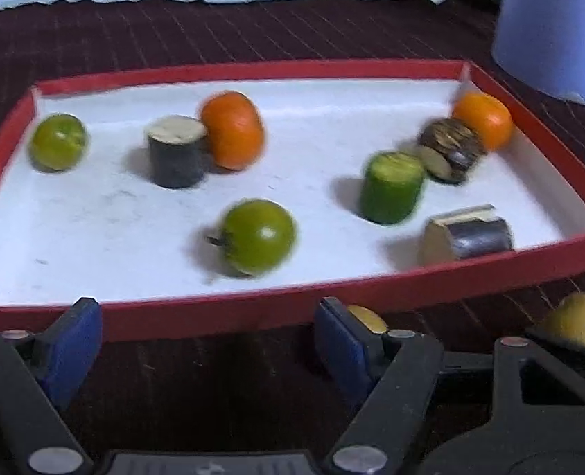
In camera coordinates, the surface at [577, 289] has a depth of 9 inches.
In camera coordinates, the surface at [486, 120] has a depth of 12 inches.
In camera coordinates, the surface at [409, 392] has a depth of 3 inches.
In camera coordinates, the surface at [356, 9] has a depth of 21 inches.
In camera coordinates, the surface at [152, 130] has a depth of 10 inches.
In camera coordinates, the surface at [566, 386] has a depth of 3 inches.
